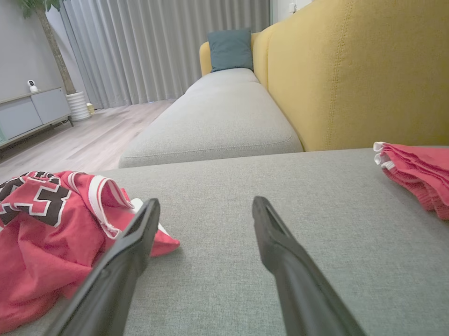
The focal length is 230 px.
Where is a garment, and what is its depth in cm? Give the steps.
Position in the image: (43, 224)
Endpoints: (48, 310), (64, 171)
Apparent span = sqrt((64 - 48)^2 + (310 - 171)^2) = 140 px
Real span: about 14.9 cm
Distance from the camera = focal length * real span / apparent span = 230 * 14.9 / 140 = 24.5 cm
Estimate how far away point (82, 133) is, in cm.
254.4
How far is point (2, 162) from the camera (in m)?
2.043
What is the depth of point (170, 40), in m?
3.294
